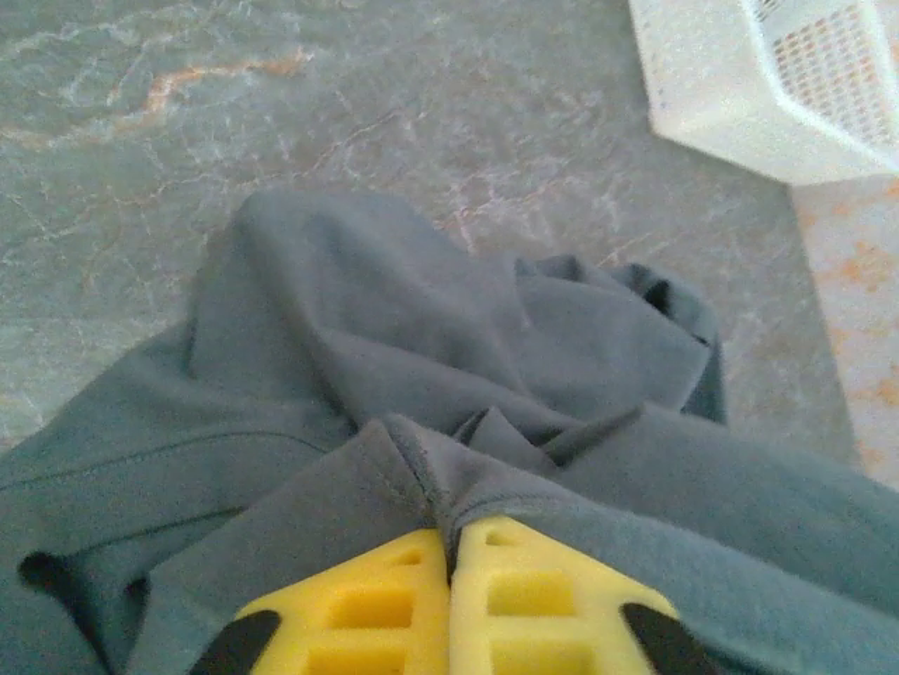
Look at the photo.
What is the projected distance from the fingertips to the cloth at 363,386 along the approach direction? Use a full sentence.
In the gripper's forward direction, the gap from the tips to the cloth at 363,386 measures 105mm.
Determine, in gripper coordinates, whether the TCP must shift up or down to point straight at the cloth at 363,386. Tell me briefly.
It's down.
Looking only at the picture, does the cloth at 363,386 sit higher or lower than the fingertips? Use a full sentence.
The cloth at 363,386 is higher in the picture.
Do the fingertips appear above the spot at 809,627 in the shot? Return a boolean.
True.
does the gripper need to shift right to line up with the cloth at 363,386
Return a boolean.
false
